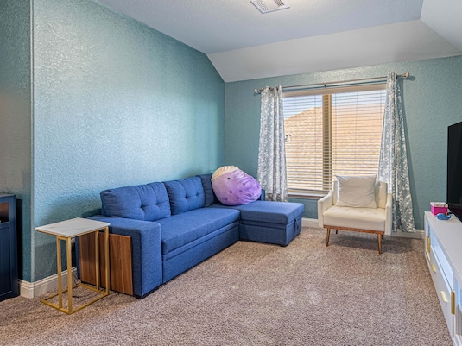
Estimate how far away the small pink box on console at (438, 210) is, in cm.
282.4
